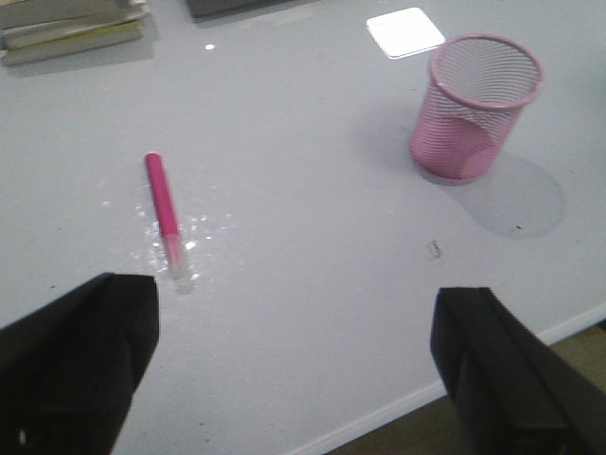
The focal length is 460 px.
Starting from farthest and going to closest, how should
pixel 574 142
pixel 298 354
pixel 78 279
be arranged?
pixel 574 142
pixel 78 279
pixel 298 354

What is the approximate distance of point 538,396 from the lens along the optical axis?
7.5cm

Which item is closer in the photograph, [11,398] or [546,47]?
[11,398]

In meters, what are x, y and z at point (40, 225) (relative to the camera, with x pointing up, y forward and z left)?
(-0.016, 0.409, 0.230)

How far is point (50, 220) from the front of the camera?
1.351 feet

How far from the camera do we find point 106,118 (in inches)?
18.90

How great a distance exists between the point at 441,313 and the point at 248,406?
258mm

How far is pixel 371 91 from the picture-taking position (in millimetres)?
496

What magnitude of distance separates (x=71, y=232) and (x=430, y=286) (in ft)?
1.00

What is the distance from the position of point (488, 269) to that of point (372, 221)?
0.10 metres

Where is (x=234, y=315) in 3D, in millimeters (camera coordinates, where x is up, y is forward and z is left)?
(-84, 361, 54)

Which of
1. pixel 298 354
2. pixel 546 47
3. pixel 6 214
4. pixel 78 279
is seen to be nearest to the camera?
pixel 298 354

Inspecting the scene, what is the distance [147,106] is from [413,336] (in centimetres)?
34.8

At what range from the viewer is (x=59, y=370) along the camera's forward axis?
0.08m

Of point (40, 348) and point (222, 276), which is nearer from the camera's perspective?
point (40, 348)

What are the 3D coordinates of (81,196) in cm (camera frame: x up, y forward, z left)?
(0.9, 42.6, 20.2)

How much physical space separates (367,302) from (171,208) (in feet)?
0.61

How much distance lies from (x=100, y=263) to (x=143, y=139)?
0.14 m

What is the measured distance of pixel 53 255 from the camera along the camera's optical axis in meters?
0.39

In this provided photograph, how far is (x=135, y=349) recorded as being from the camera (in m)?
0.09

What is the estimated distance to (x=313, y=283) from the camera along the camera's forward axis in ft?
1.23

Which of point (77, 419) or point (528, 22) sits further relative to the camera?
point (528, 22)

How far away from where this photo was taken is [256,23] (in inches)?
22.20
